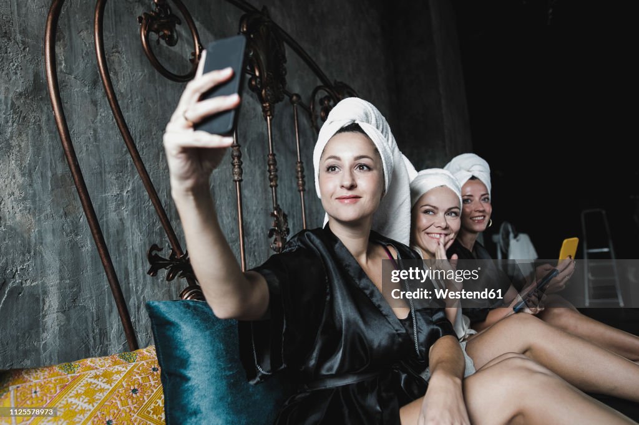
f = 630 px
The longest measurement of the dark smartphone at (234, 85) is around 0.13 meters.
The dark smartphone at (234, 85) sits 0.85 meters from the camera.
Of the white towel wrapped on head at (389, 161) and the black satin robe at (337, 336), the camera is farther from the white towel wrapped on head.
